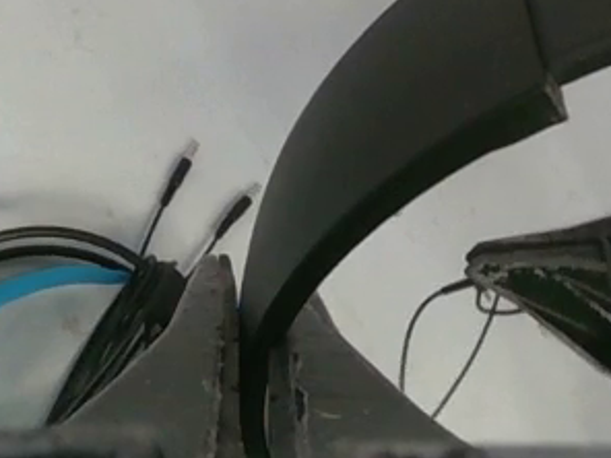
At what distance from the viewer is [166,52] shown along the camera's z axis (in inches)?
22.76

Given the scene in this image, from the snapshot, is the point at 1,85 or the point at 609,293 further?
the point at 1,85

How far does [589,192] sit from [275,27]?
0.28m

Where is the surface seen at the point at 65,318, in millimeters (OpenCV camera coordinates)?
(-140, 51, 514)

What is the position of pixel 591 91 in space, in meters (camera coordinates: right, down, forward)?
(0.235, -0.114, 0.735)

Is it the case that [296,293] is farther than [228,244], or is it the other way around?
[228,244]

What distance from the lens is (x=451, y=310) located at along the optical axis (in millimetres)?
631

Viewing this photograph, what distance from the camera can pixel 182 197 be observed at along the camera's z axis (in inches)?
22.12

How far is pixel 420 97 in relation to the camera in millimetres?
86

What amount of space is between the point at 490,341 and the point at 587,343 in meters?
0.26

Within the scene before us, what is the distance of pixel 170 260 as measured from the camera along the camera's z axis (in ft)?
1.80

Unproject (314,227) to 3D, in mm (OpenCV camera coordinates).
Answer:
(1, 0, 92)

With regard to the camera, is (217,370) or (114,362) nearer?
(217,370)

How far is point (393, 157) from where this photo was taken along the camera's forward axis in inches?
3.37

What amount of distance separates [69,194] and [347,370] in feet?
1.51

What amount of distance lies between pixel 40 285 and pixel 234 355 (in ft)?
1.32

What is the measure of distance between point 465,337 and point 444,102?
0.56 meters

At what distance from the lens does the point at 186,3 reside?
23.28 inches

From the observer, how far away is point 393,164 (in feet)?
0.28

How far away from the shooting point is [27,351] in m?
0.50

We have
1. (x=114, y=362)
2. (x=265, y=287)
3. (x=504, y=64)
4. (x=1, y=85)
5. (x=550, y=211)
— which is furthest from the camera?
(x=550, y=211)

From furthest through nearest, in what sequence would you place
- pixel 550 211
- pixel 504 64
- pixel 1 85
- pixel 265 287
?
pixel 550 211
pixel 1 85
pixel 265 287
pixel 504 64

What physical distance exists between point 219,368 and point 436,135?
35mm
